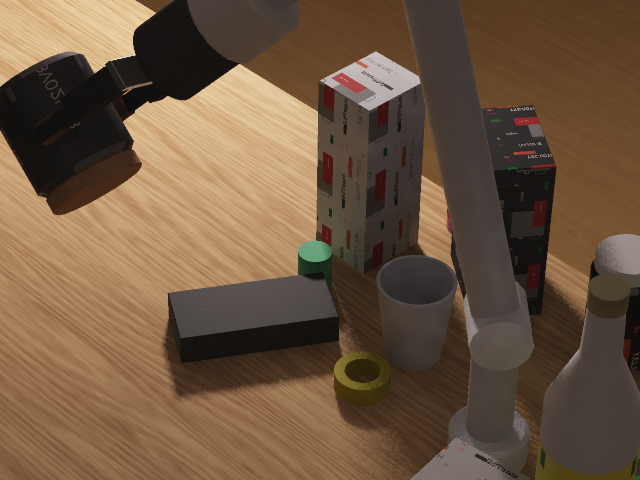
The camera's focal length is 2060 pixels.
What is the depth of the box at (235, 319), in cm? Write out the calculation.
Real span ≈ 14.9 cm
Opposite edges: (172, 328), (334, 305)
Span in the image = √((334 − 172)² + (328 − 305)²) = 164 px
Depth = focal length × real span ÷ span in the image = 2060 × 14.9 ÷ 164 = 187.2 cm
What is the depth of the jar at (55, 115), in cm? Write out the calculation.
Real span ≈ 11.4 cm
Opposite edges: (28, 68), (101, 196)
Span in the image = √((101 − 28)² + (196 − 68)²) = 147 px
Depth = focal length × real span ÷ span in the image = 2060 × 11.4 ÷ 147 = 159.8 cm
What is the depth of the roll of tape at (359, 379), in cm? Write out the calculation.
Real span ≈ 5.0 cm
Opposite edges: (334, 379), (390, 379)
Span in the image = 390 − 334 = 56 px
Depth = focal length × real span ÷ span in the image = 2060 × 5.0 ÷ 56 = 183.9 cm
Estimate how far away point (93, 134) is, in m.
1.52
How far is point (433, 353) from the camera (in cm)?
185.0
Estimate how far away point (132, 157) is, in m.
1.54
